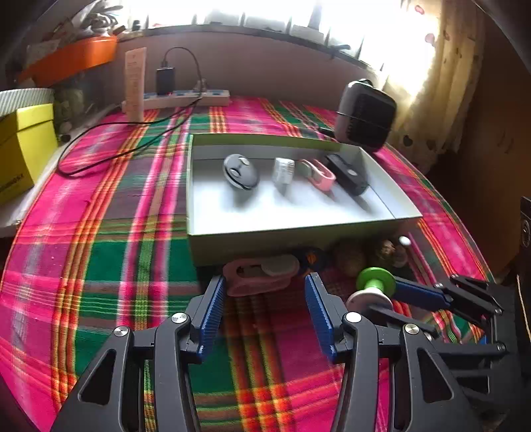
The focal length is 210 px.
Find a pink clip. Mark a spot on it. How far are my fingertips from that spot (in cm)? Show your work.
Where the fingertips would meet: at (265, 279), depth ≈ 13.1 cm
Pink clip: at (259, 272), depth ≈ 12.6 cm
Ahead = object depth - fingertip depth = 12.6 - 13.1 = -0.5 cm
Right of the fingertips ≈ -0.4 cm
Down from the fingertips ≈ -0.5 cm
Straight-line distance = sqrt(ahead^2 + right^2 + down^2) = sqrt((-0.5)^2 + (-0.4)^2 + (-0.5)^2) = 0.8 cm
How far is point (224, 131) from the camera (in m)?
0.292
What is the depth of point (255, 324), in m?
0.122
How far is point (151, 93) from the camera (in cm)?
35.8
